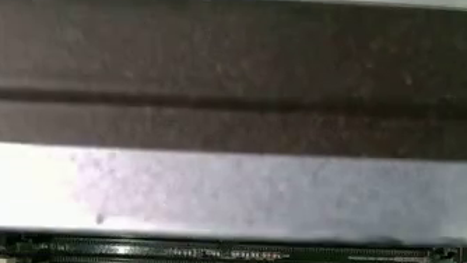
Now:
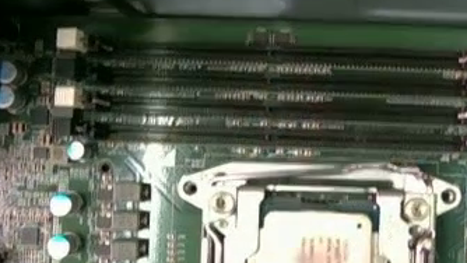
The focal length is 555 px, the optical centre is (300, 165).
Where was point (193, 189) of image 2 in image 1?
out of view
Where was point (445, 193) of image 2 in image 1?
out of view
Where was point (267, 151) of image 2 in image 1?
out of view
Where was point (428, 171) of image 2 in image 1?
out of view
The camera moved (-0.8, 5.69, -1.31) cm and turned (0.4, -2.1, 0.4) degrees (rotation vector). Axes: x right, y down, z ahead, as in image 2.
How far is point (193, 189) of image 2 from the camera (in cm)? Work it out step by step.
Same point in image 1: out of view, so can't triangulate
Estimated depth: about 20.4 cm
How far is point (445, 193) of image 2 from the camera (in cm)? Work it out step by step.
Same point in image 1: out of view, so can't triangulate
Estimated depth: about 20.4 cm
